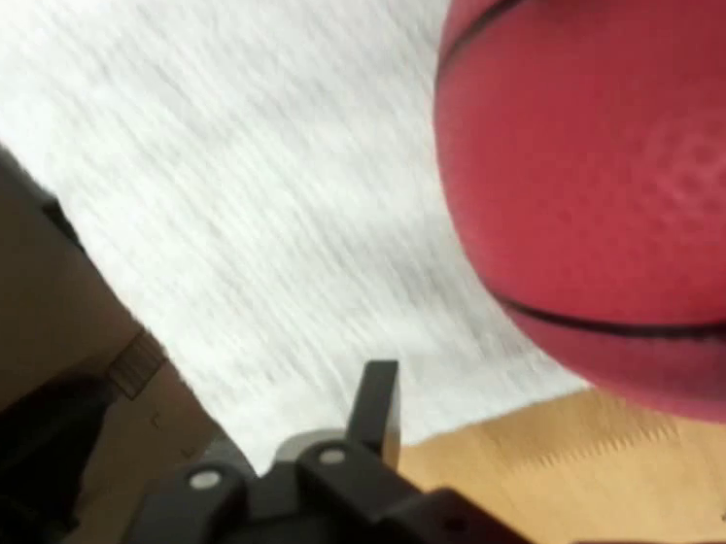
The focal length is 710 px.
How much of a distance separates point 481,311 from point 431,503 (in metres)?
0.141

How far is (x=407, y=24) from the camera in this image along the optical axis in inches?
7.36

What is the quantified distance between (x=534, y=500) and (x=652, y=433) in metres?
0.058

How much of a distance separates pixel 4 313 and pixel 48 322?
1.52 inches

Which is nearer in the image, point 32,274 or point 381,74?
point 381,74

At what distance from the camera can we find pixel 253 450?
28.8 centimetres

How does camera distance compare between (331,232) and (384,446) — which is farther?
(331,232)

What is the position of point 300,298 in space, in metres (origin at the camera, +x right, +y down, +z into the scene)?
(-0.020, 0.009, 0.245)

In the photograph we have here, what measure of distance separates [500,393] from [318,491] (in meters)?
0.150

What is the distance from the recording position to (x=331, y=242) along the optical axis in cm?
23.0

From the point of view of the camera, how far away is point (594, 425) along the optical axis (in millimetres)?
249

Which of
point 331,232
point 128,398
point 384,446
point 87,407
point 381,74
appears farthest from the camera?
point 128,398

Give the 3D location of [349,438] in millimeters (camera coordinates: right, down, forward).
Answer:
(-2, 28, 121)

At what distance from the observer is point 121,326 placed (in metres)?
0.725

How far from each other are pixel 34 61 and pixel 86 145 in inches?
1.05

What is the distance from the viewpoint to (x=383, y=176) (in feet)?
0.699

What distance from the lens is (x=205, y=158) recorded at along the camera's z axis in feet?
0.742

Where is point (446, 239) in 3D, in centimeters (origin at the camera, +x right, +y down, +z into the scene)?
(2.6, -1.0, 21.9)

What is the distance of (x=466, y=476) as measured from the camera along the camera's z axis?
0.280 m

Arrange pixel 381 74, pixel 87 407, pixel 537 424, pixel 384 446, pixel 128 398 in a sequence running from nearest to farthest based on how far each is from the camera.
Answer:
pixel 384 446 → pixel 381 74 → pixel 537 424 → pixel 87 407 → pixel 128 398

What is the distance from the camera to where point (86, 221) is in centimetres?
25.3

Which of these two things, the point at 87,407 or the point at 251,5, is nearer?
the point at 251,5

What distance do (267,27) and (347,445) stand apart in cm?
12.6
